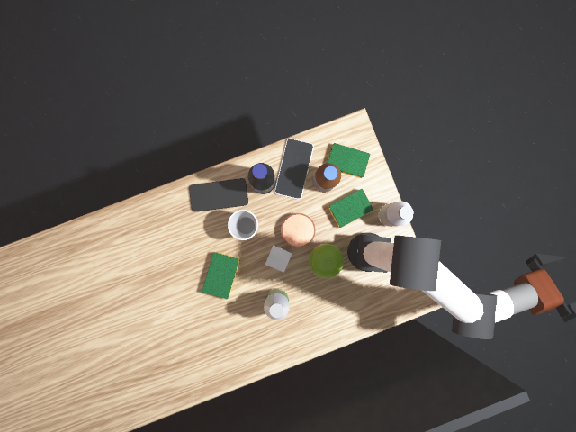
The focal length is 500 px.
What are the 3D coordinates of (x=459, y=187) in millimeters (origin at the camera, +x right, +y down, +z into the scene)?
(745, -123, 2165)

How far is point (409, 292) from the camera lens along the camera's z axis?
1.250m

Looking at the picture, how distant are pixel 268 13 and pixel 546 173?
55.15 inches

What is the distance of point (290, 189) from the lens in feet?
4.083

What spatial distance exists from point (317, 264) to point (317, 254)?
2.4 centimetres

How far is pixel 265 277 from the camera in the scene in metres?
1.244

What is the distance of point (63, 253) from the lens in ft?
4.059

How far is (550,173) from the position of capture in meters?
2.175

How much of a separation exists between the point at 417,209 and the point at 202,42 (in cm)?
118.1

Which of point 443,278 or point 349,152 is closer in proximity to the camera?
point 443,278

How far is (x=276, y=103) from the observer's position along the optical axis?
216.3 cm

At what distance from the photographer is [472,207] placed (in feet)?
7.098

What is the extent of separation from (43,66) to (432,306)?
1892 mm

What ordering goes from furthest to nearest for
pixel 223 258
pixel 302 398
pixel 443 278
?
pixel 302 398, pixel 223 258, pixel 443 278

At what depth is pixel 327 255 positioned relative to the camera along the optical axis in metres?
1.174

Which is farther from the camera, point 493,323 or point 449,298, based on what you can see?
point 493,323

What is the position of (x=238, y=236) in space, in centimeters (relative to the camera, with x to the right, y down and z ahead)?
(-11.5, 4.8, 116.9)
